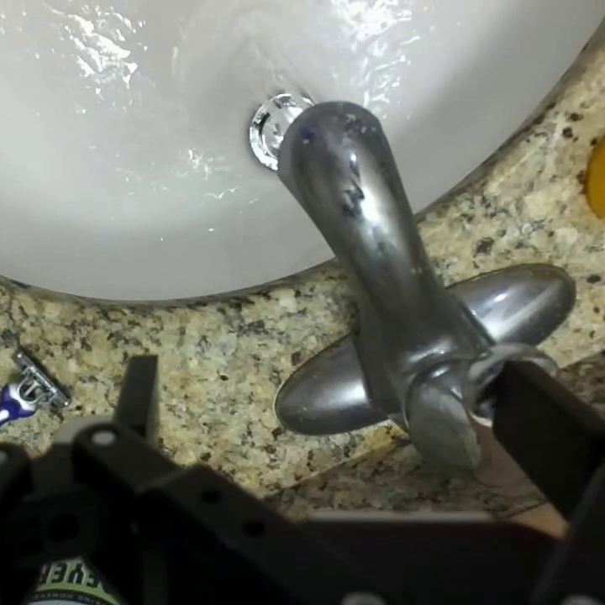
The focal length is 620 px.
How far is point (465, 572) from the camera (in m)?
0.086
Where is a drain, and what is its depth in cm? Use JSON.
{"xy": [269, 128], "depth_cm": 29.7}
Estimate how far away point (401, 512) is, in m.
0.292
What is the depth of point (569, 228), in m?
0.289
